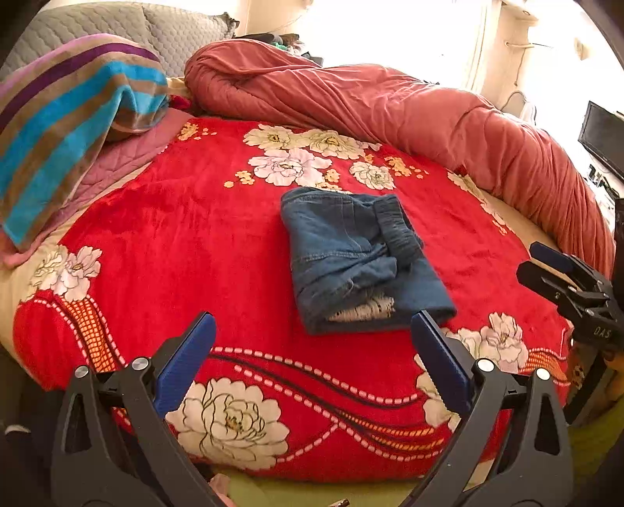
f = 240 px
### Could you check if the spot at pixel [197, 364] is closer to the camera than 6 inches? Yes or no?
yes

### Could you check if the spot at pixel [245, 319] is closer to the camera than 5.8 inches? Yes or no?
no

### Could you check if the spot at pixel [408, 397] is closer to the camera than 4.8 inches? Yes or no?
no

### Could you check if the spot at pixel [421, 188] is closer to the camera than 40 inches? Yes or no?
yes

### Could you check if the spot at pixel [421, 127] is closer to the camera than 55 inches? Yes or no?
yes

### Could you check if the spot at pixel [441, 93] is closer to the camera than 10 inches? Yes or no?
no

